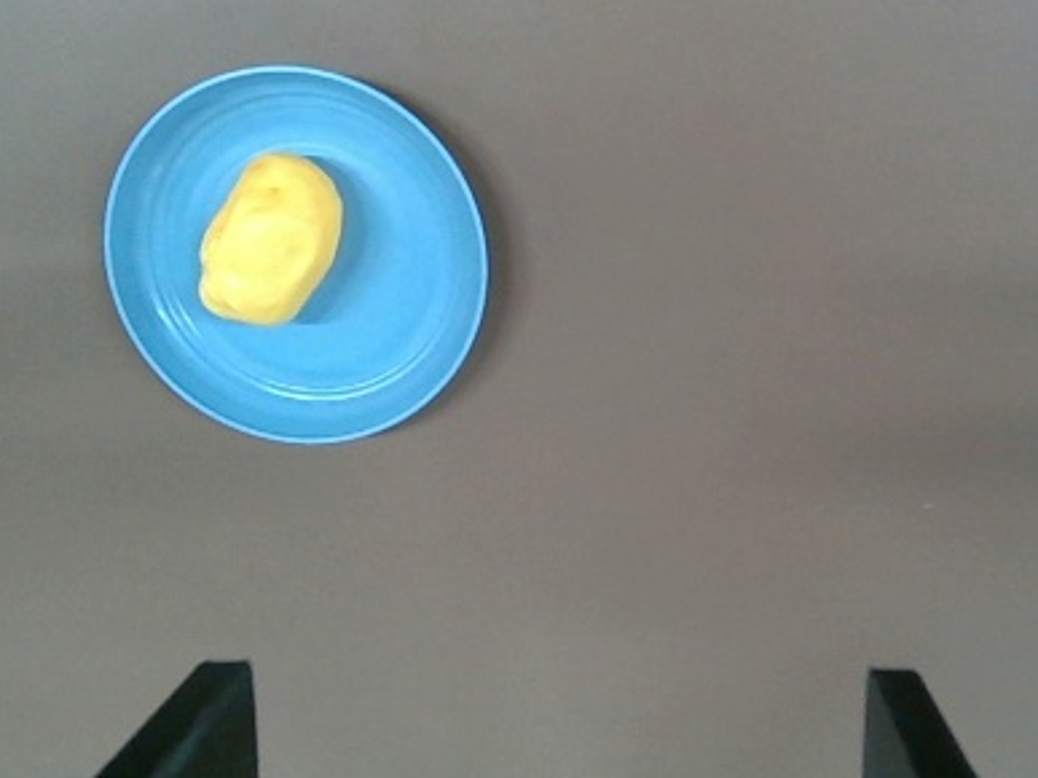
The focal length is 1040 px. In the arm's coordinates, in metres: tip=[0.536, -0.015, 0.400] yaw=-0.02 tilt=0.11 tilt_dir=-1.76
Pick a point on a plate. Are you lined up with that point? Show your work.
Plate: pixel (384, 334)
Where the gripper would land: (625, 258)
Offset right in the image ≈ -0.129 m
Offset up in the image ≈ -0.039 m
Image right, in the arm's axes = (cos(yaw), sin(yaw)) = (cos(-0.02), sin(-0.02)) = (1.000, -0.020)
Image up, in the arm's axes = (-sin(yaw), cos(yaw)) = (0.020, 1.000)
Move = offset right × image right + offset up × image up = -0.129 × (1.000, -0.020) + (-0.039) × (0.020, 1.000) = (-0.130, -0.036) m
New position = tip + move = (0.536, -0.015) + (-0.130, -0.036) = (0.406, -0.051) m
Distance to move = √((-0.130)² + (-0.036)²) = 0.135 m
Lined up (within 0.02 m)? 0.135 ≥ 0.02, so no
